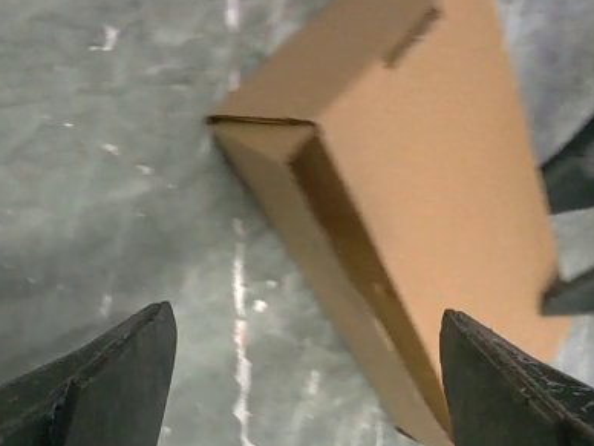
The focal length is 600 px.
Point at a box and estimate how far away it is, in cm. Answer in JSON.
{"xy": [377, 140], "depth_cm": 16.7}
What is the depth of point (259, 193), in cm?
19.6
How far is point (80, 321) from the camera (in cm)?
16.8
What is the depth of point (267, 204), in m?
0.199
